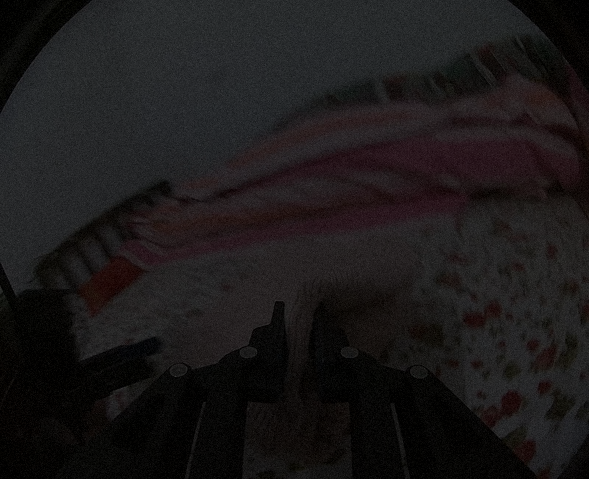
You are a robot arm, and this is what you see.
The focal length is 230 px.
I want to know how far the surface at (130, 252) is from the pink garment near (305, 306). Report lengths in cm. 103.3
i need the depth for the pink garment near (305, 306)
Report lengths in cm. 11.2
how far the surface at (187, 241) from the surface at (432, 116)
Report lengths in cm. 77.6
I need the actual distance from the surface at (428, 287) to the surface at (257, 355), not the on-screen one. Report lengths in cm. 20.3
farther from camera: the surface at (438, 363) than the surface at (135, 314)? No.
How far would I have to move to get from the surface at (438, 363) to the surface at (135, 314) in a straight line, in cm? 59.2
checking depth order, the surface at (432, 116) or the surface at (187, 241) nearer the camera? surface at (432, 116)
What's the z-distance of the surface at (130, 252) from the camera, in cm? 81.1
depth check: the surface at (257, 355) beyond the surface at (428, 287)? No.
